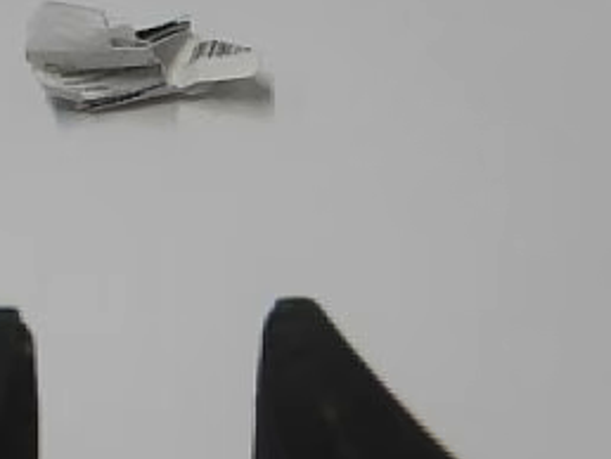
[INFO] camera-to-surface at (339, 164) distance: 41.0 cm
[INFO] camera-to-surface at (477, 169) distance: 41.7 cm
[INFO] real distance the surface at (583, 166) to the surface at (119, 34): 17.0 cm
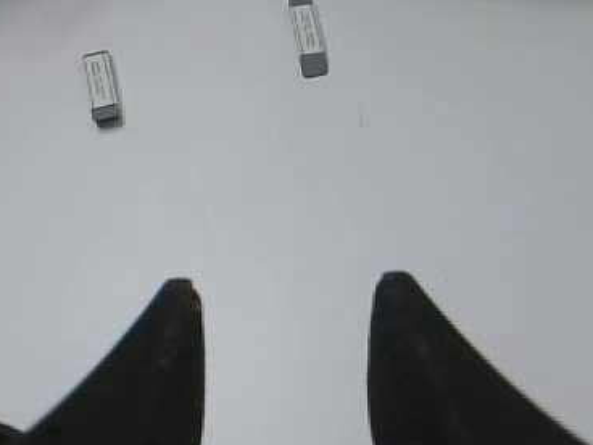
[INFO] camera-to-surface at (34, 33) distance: 48.1 cm
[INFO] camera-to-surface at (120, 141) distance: 42.8 cm
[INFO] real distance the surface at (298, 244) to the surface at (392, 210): 5.0 cm
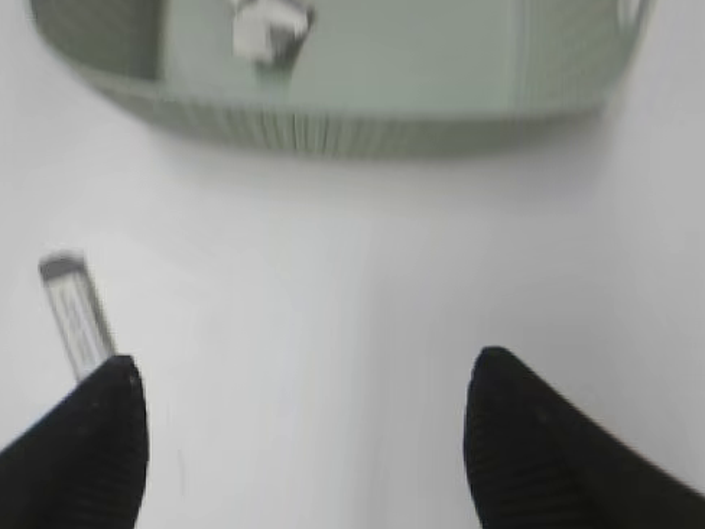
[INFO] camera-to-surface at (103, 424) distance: 9.5 cm
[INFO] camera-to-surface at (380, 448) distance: 28.8 cm
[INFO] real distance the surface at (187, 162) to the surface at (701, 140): 21.5 cm
